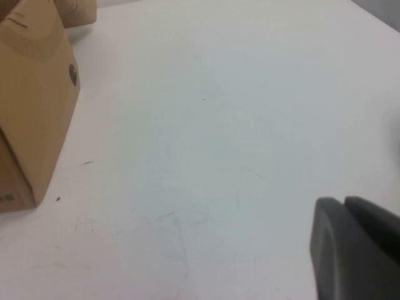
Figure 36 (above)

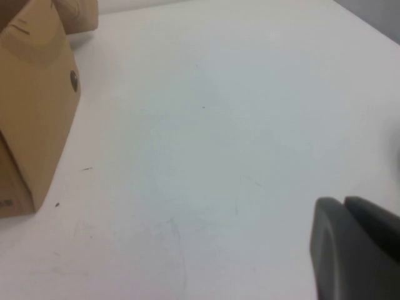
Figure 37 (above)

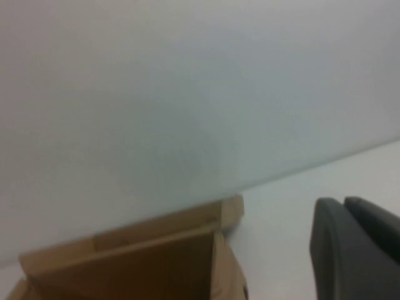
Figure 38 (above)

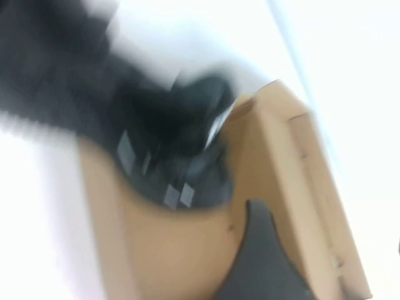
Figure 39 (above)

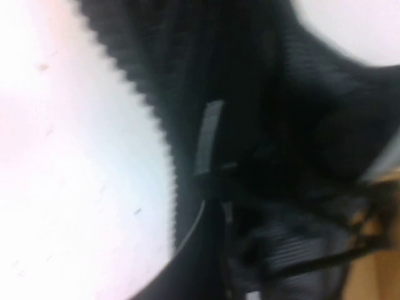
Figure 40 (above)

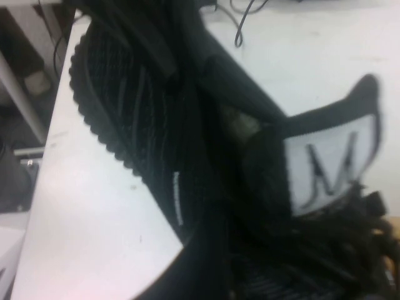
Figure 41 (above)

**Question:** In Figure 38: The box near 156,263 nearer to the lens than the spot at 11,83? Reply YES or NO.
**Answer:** YES.

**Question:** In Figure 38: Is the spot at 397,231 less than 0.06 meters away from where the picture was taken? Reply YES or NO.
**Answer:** NO.

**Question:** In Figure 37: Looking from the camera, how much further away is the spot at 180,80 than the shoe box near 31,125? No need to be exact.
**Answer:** Depth difference is 0.18 meters.

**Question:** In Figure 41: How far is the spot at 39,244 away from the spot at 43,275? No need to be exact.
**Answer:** My estimate is 0.04 meters.

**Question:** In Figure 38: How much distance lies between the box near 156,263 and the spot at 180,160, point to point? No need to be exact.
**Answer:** 0.27 meters or so.

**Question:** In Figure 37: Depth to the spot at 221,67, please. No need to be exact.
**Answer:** 0.50 meters, roughly.

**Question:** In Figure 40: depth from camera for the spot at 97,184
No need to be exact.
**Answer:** Roughly 0.42 meters.

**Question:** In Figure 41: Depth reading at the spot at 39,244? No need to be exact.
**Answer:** The spot at 39,244 sits about 0.47 meters away.

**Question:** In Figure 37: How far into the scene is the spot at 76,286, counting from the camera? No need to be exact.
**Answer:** That's 0.26 meters.

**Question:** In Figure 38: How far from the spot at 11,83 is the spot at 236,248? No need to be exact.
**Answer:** It's about 0.50 meters.

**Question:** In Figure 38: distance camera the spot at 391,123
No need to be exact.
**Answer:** 0.73 meters.

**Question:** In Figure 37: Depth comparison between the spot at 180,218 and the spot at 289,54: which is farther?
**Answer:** It would be the spot at 289,54.

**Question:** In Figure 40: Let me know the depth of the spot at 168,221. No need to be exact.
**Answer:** Approximately 0.43 meters.

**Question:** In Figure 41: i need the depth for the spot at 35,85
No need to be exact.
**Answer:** About 1.68 meters.

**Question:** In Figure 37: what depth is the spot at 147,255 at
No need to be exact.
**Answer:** About 0.28 meters.

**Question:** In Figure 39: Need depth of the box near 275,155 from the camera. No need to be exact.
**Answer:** Depth: 0.49 meters.

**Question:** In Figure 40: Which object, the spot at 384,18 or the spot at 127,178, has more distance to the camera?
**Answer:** I think the spot at 384,18.

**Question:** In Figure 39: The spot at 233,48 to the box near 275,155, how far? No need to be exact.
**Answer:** That's roughly 0.29 meters.

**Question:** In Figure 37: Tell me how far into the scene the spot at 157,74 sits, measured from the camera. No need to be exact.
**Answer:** That's 0.50 meters.

